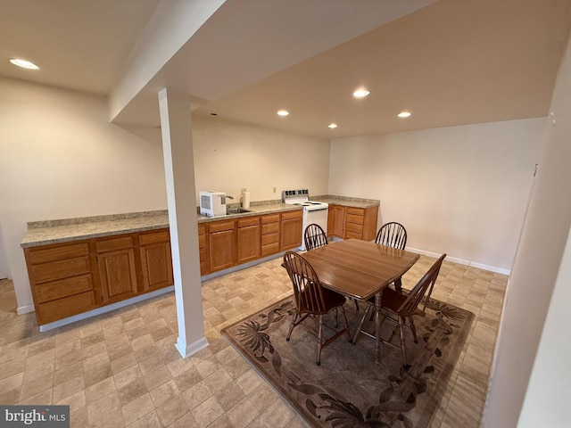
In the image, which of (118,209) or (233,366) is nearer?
(233,366)

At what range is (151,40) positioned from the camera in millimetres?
1334

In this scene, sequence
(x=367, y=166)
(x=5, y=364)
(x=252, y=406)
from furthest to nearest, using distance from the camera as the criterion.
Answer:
1. (x=367, y=166)
2. (x=5, y=364)
3. (x=252, y=406)

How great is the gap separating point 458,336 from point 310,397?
1.59 meters

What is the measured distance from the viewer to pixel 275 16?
828 mm

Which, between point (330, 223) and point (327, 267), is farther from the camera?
point (330, 223)

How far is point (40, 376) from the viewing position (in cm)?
169

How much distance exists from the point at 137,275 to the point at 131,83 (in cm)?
197

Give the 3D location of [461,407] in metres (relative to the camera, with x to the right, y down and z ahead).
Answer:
(1.17, 1.29, 1.50)

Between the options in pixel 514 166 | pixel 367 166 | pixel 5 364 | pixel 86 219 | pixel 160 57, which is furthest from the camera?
pixel 367 166

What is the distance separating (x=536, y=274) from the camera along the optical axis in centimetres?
67

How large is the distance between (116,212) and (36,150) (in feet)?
3.05

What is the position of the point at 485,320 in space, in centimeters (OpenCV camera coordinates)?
(211, 112, 237)

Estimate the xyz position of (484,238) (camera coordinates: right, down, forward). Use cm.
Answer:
(316, 39, 356)

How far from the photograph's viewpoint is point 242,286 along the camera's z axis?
3035 mm

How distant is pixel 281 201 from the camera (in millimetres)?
4695

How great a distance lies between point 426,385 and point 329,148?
4713mm

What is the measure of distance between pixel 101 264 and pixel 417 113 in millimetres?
4102

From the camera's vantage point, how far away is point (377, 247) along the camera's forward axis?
2.60 meters

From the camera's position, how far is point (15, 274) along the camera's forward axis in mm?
2348

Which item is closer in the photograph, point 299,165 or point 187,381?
point 187,381

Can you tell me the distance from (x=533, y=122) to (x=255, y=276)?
14.5 feet

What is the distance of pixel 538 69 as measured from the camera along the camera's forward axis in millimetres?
1661
